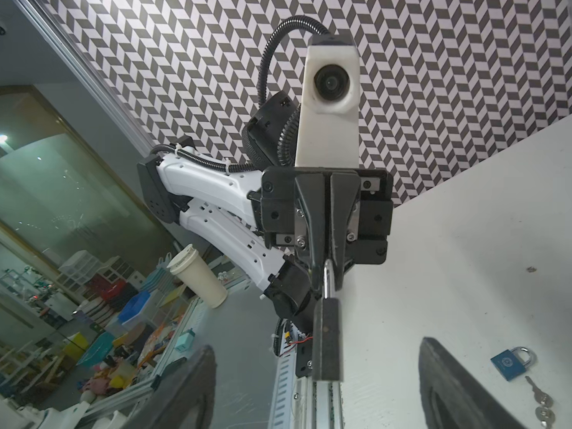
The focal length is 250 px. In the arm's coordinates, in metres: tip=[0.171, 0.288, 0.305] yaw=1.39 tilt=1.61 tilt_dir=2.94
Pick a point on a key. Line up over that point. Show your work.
Key: at (542, 397)
Spot straight below the gripper: (318, 371)
Offset right in the picture ≈ 0.118 m
Offset up in the picture ≈ 0.102 m (as if seen from straight overhead; perspective puts the point's pixel below the landing spot)
Picture right, in the arm's axes = (cos(yaw), sin(yaw)) = (cos(1.39), sin(1.39)) = (0.180, 0.984)
Picture up, in the arm's axes = (-sin(yaw), cos(yaw)) = (-0.984, 0.180)
Move = offset right × picture right + offset up × picture up = 0.118 × (0.180, 0.984) + 0.102 × (-0.984, 0.180) = (-0.079, 0.134) m
New position = tip + move = (0.171, 0.288) + (-0.079, 0.134) = (0.092, 0.422) m
Distance to move = √((-0.079)² + 0.134²) = 0.156 m
Lined up to begin with (within 0.02 m)? 0.156 ≥ 0.02, so no
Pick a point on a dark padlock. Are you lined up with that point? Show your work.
Dark padlock: at (509, 364)
Spot straight below the gripper: (318, 371)
Offset right in the picture ≈ 0.108 m
Offset up in the picture ≈ 0.137 m
Picture right, in the arm's axes = (cos(yaw), sin(yaw)) = (cos(1.39), sin(1.39)) = (0.180, 0.984)
Picture up, in the arm's axes = (-sin(yaw), cos(yaw)) = (-0.984, 0.180)
Move = offset right × picture right + offset up × picture up = 0.108 × (0.180, 0.984) + 0.137 × (-0.984, 0.180) = (-0.115, 0.131) m
New position = tip + move = (0.171, 0.288) + (-0.115, 0.131) = (0.056, 0.419) m
Distance to move = √((-0.115)² + 0.131²) = 0.174 m
Lined up (within 0.02 m)? 0.174 ≥ 0.02, so no
